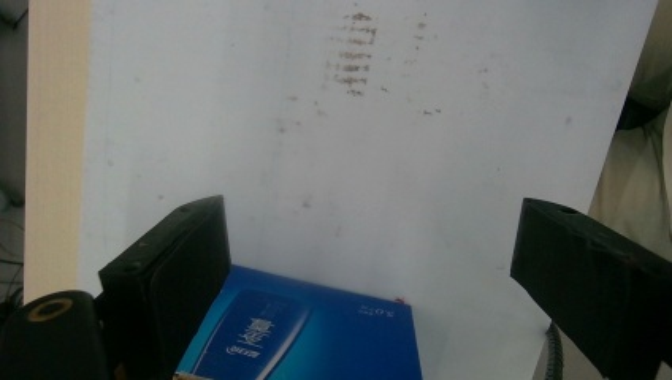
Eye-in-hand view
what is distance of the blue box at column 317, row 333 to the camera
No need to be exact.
0.27 m
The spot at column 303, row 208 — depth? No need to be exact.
0.33 m
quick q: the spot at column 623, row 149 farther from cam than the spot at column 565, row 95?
yep
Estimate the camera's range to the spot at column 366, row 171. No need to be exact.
0.32 m
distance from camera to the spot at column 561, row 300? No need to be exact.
0.08 m
